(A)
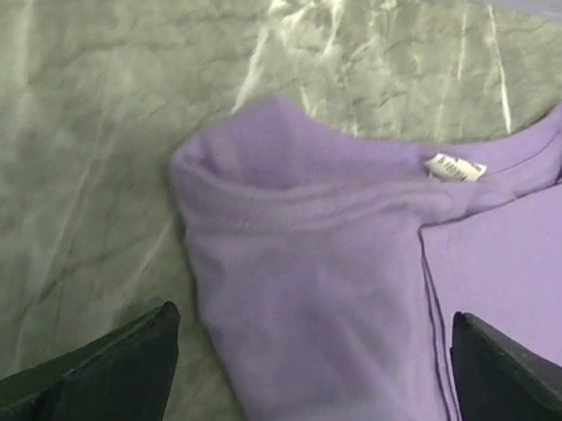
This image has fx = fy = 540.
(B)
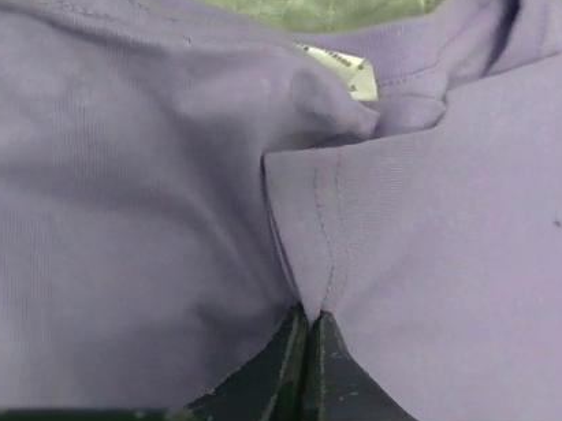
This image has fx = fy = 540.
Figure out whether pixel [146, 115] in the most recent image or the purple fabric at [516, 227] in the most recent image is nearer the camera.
Pixel [146, 115] in the most recent image
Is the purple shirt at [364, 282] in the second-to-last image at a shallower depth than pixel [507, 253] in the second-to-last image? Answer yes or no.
Yes
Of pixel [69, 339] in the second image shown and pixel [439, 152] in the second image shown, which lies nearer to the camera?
Pixel [69, 339] in the second image shown
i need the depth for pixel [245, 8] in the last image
About 166 mm
